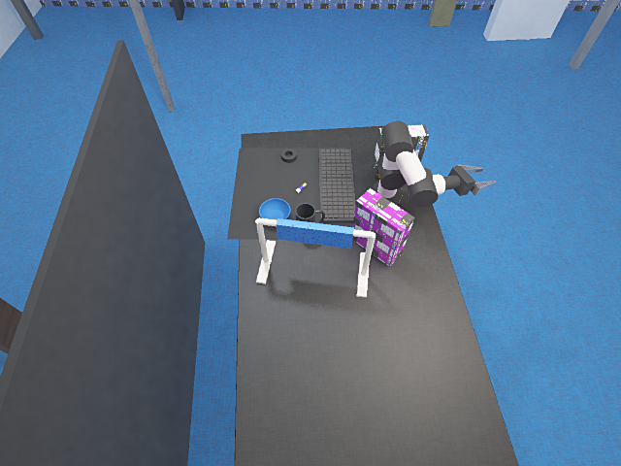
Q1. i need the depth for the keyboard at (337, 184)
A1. around 1.48 meters

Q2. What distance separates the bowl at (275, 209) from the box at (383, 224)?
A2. around 0.43 meters

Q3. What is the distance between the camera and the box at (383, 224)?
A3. around 1.17 meters

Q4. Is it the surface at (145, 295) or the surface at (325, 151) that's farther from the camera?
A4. the surface at (325, 151)

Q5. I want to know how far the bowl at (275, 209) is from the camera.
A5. around 1.43 meters

